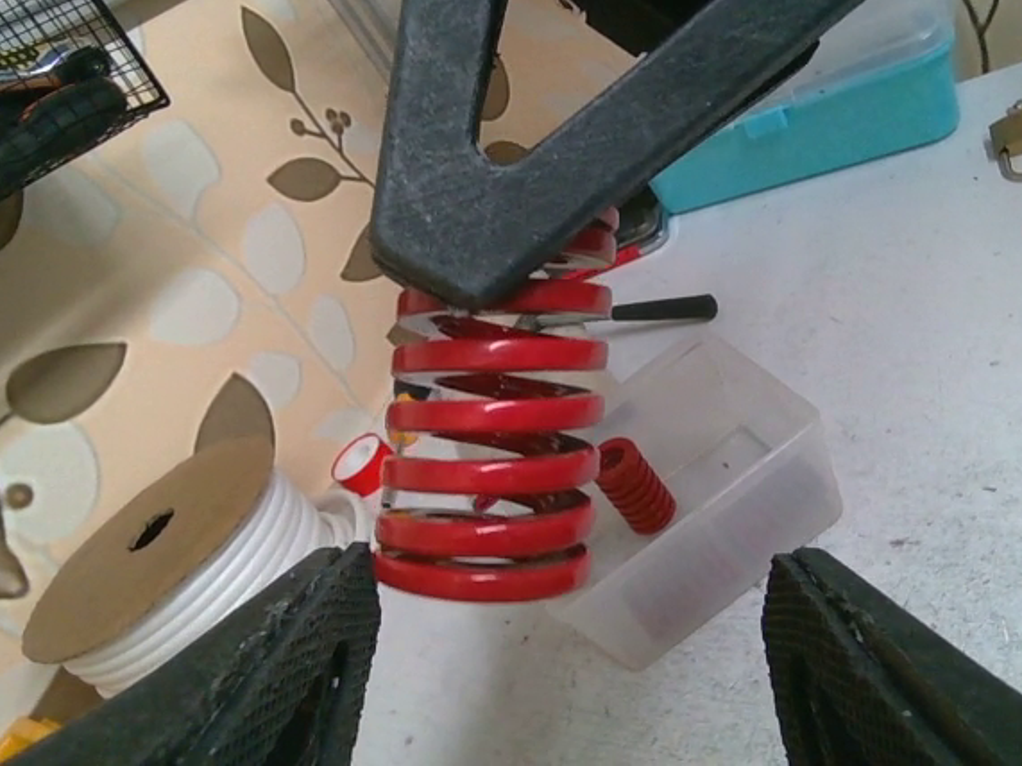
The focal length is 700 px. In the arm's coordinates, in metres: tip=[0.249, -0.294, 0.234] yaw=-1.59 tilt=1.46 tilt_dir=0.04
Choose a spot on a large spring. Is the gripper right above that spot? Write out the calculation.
Large spring: at (491, 444)
Spot straight below the gripper: (578, 590)
Error right in the image ≈ 0.003 m
Error up in the image ≈ 0.003 m
Image right, in the arm's axes = (cos(yaw), sin(yaw)) = (cos(-1.59), sin(-1.59)) = (-0.019, -1.000)
Image up, in the arm's axes = (-sin(yaw), cos(yaw)) = (1.000, -0.019)
Move = error right × image right + error up × image up = 0.003 × (-0.019, -1.000) + 0.003 × (1.000, -0.019) = (0.003, -0.003) m
Target = tip + move = (0.249, -0.294) + (0.003, -0.003) = (0.252, -0.297) m
Distance to move = √(0.003² + (-0.003)²) = 0.004 m
Lined up (within 0.02 m)? 0.004 < 0.02, so yes
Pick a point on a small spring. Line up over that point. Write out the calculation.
Small spring: at (634, 482)
Spot straight below the gripper: (578, 590)
Error right in the image ≈ -0.068 m (measured in the arm's xy plane; from this camera angle, the point appears right of the landing spot)
Error up in the image ≈ 0.209 m
Image right, in the arm's axes = (cos(yaw), sin(yaw)) = (cos(-1.59), sin(-1.59)) = (-0.019, -1.000)
Image up, in the arm's axes = (-sin(yaw), cos(yaw)) = (1.000, -0.019)
Move = error right × image right + error up × image up = -0.068 × (-0.019, -1.000) + 0.209 × (1.000, -0.019) = (0.210, 0.064) m
Target = tip + move = (0.249, -0.294) + (0.210, 0.064) = (0.459, -0.230) m
Distance to move = √(0.210² + 0.064²) = 0.220 m
Lined up before moving (within 0.02 m)? 0.220 ≥ 0.02, so no
